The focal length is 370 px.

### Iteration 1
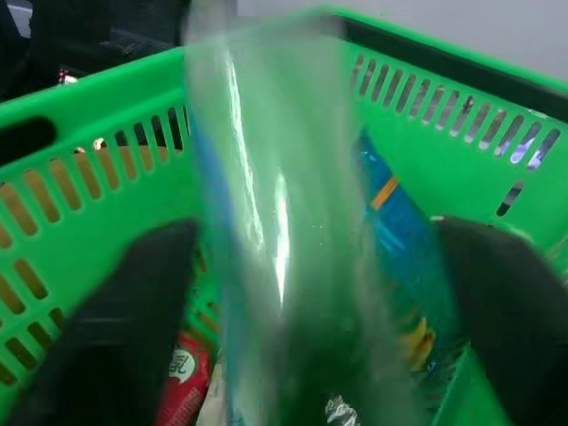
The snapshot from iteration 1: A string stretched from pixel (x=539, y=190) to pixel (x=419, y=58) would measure 0.136 m.

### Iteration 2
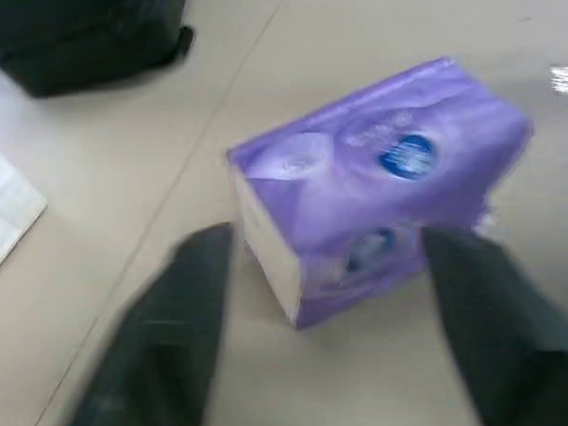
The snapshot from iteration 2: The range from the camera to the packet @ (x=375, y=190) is 0.126 m.
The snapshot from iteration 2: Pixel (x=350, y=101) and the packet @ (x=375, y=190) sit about 0.044 m from each other.
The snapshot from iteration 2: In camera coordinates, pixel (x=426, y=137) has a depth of 0.132 m.
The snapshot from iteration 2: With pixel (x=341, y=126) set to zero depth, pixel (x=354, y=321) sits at 0.034 m.
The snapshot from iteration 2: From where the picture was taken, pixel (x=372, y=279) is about 0.157 m away.
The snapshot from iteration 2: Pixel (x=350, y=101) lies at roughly 0.149 m from the camera.
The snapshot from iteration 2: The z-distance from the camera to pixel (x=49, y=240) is 0.251 m.
